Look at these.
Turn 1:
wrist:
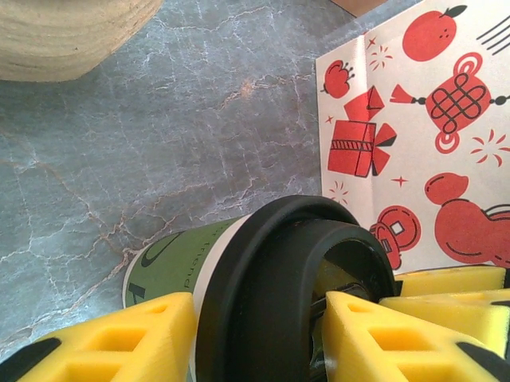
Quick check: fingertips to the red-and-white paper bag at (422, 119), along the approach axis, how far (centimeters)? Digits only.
15.5
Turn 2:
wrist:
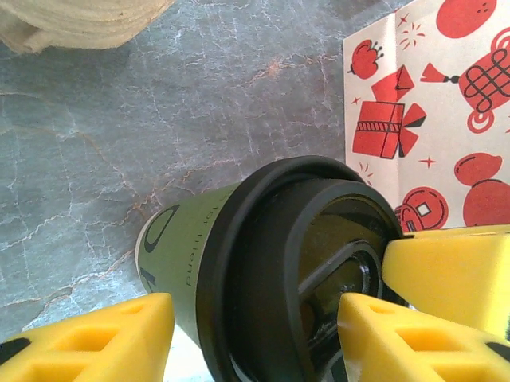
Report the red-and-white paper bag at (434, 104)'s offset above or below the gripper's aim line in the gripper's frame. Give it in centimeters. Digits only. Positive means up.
3.0
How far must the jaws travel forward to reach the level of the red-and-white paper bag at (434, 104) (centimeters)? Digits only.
16.7
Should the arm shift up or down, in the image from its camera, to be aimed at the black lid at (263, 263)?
up
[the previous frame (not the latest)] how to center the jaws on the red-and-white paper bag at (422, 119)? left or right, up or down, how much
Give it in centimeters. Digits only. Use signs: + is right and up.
[11.9, 2.1]
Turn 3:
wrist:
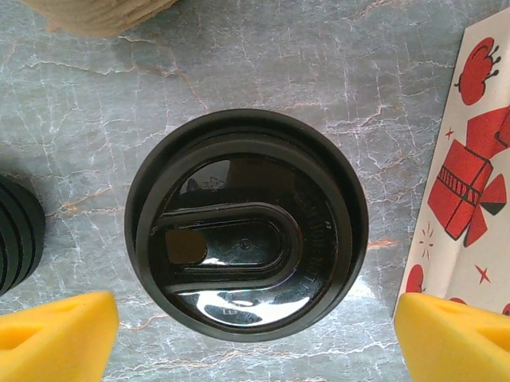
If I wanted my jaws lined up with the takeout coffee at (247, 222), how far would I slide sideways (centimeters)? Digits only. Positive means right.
-0.3
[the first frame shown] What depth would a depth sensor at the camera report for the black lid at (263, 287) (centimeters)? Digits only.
8.1
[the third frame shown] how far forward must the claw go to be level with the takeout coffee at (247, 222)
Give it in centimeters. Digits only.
1.9
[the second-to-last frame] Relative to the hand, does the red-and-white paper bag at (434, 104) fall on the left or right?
right
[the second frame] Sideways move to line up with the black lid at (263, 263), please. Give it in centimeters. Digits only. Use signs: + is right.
0.2
